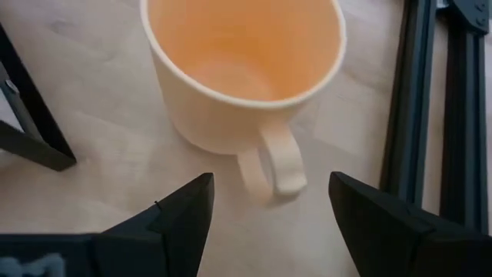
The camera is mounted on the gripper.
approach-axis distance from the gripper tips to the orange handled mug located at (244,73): 9.3 centimeters.
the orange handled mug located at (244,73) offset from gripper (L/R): Left: 1.2 centimeters.
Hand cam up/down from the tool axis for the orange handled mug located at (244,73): Up.
